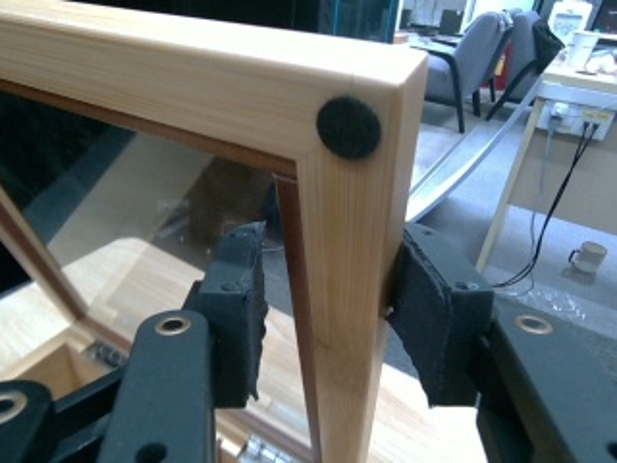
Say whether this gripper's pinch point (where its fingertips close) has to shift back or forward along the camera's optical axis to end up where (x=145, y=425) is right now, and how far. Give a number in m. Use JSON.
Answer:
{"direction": "back", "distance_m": 0.063}

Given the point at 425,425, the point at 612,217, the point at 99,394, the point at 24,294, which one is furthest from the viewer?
the point at 612,217

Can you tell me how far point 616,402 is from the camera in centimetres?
5.6

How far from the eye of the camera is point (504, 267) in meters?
1.646

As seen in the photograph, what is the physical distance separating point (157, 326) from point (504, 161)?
9.076ft

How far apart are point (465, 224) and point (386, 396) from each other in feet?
5.449

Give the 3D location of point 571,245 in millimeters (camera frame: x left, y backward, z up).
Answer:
(-1110, -1801, -61)

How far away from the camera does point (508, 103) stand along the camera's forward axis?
3342 millimetres

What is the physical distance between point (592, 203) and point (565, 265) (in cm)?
52.2

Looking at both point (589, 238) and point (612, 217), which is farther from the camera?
point (589, 238)

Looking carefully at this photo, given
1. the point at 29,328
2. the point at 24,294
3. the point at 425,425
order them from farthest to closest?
the point at 24,294
the point at 29,328
the point at 425,425

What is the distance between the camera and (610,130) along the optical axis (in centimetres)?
115.2

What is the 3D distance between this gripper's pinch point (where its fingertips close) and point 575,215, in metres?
1.433

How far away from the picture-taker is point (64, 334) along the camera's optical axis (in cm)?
29.3

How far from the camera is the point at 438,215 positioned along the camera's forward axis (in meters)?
1.939

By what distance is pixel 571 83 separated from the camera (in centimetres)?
114.2

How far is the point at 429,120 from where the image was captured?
3120 mm

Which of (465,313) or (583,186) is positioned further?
(583,186)

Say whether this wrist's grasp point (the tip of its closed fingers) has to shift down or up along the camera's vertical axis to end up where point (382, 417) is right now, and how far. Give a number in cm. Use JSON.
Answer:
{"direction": "down", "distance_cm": 14.5}

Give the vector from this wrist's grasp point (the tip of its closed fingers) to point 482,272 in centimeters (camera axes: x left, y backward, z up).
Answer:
(-64.9, -148.4, -14.9)

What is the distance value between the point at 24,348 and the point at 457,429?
0.386 metres

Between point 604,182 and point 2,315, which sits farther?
point 604,182

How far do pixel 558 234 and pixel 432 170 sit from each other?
0.723 metres

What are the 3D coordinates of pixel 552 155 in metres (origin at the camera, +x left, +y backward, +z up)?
(-0.716, -1.251, 0.224)

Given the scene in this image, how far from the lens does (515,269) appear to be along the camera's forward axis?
1.634m

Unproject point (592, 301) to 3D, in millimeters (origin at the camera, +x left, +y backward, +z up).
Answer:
(-1015, -1525, -252)

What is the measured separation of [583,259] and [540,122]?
0.737 m
